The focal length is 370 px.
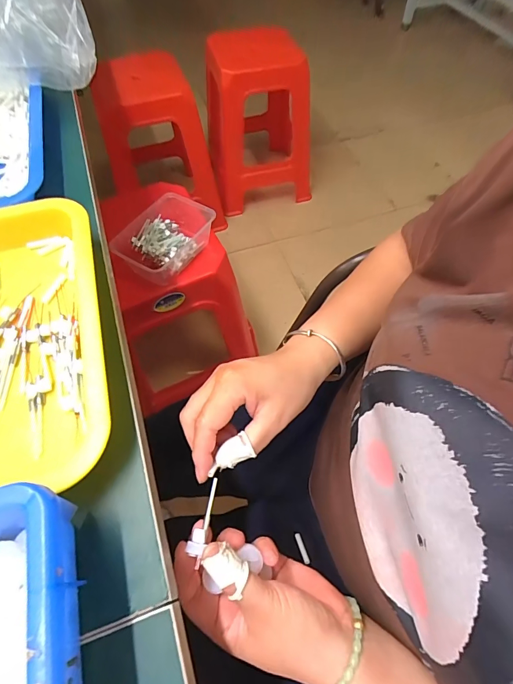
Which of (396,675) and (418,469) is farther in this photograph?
(396,675)

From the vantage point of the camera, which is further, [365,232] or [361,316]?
[365,232]

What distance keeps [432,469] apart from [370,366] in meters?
0.10

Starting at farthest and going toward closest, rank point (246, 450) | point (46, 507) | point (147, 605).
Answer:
point (246, 450), point (147, 605), point (46, 507)

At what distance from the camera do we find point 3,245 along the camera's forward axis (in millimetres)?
340

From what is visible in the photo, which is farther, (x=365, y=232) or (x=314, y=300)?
(x=365, y=232)

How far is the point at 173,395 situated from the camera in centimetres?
84.0

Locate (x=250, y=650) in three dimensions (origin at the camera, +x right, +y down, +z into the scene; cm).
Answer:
(-0.4, 21.0, 25.0)

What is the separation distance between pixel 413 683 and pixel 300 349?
0.24m

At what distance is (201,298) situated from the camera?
0.69 meters

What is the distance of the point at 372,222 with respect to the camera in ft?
4.33

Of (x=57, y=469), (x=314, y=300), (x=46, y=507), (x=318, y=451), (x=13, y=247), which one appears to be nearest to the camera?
(x=46, y=507)

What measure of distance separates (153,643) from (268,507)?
0.26m

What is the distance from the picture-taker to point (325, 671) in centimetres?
24.0

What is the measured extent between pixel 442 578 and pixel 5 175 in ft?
1.71

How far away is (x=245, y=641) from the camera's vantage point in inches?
9.89

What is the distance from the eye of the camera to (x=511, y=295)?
199 mm

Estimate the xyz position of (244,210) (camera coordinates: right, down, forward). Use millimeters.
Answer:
(-46, -506, 1411)

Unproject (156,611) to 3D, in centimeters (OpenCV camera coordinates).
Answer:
(-5.6, 15.2, 20.7)

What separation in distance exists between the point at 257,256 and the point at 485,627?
1186mm

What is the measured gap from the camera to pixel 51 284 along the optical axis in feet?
1.05

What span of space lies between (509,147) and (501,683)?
0.29 metres

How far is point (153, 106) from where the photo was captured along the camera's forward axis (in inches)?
38.48
